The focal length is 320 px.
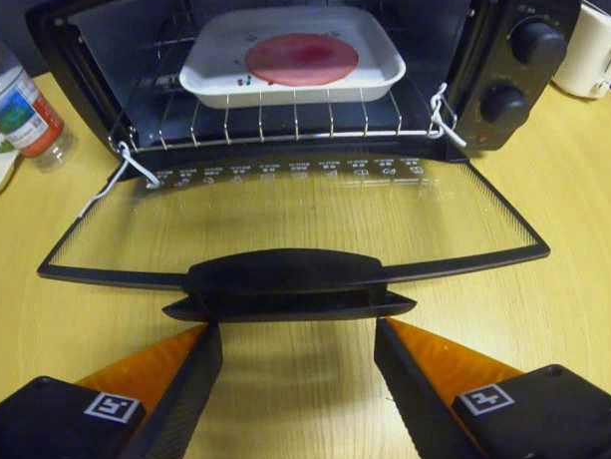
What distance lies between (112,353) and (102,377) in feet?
0.40

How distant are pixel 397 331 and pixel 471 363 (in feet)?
0.14

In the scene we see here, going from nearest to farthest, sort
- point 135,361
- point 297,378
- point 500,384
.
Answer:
point 500,384, point 135,361, point 297,378

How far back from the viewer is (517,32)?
12.2 centimetres

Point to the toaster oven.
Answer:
(298,65)

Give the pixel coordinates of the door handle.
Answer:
[289,284]

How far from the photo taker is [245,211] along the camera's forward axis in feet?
0.79

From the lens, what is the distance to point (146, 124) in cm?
22.6

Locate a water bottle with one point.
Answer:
(5, 94)

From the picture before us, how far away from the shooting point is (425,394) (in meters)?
0.09

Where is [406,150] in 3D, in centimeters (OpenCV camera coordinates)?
(8.4, -7.3, 24.8)

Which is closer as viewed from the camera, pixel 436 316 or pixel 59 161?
pixel 436 316

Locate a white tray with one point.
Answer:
[219,75]

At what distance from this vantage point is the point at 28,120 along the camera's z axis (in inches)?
8.18

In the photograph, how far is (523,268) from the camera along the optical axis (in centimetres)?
20.3

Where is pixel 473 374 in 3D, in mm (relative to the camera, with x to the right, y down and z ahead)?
(59, 61, 91)

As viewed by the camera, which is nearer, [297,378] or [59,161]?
[297,378]

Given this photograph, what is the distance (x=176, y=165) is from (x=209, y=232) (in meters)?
0.08

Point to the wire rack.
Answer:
(269, 124)

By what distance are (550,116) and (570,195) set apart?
0.499 ft

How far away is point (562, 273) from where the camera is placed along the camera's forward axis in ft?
0.64

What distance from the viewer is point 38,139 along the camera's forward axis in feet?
0.77
